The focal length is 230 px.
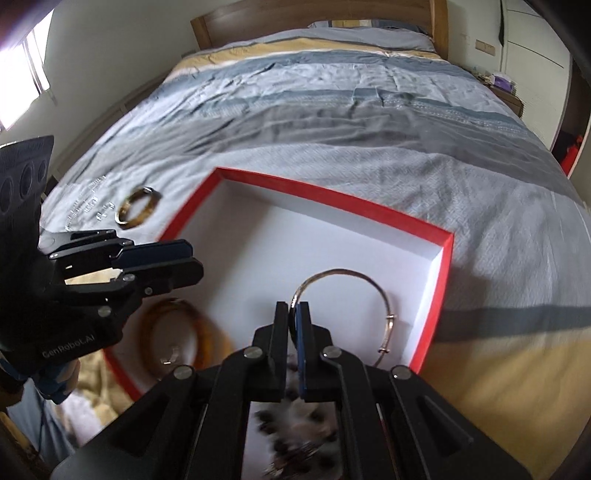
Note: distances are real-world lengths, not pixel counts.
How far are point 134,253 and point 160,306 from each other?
6.7 centimetres

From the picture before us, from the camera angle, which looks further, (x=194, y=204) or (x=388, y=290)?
(x=194, y=204)

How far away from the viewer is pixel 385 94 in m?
0.343

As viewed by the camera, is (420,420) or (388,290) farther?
(388,290)

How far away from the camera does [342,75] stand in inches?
17.63

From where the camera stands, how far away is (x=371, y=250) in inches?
6.46

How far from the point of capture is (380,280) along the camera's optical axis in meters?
0.152

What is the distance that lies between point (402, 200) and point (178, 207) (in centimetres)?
24.4

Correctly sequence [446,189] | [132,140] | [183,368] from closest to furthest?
[183,368], [446,189], [132,140]

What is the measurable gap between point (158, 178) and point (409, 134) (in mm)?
372

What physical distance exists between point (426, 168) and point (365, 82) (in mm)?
360

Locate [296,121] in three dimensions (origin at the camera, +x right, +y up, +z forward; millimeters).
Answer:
(5, 195, 309)

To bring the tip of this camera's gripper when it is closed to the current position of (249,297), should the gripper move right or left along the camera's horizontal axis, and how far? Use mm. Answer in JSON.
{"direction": "left", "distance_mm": 33}

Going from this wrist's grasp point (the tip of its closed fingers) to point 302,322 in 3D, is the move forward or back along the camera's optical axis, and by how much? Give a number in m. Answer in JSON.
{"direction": "back", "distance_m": 0.029}

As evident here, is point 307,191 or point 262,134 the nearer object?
point 307,191

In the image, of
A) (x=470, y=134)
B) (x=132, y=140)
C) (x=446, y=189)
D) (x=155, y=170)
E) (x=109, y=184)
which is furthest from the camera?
(x=132, y=140)

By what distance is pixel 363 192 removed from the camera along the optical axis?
19.5cm

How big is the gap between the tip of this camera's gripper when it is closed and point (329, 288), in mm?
39

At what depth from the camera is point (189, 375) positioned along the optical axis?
63mm

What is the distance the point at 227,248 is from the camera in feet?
0.640

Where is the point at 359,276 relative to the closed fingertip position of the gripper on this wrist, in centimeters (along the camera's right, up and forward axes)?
(4.5, 1.7, 2.1)

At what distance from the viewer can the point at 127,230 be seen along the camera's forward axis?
9.69 inches

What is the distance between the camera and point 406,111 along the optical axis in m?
0.290

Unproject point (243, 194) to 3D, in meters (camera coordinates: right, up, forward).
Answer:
(-0.047, 0.053, 0.210)

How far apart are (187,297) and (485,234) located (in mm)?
270

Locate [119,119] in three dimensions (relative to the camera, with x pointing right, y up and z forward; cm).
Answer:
(-136.0, 101.8, 116.8)

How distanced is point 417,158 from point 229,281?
9.05 inches
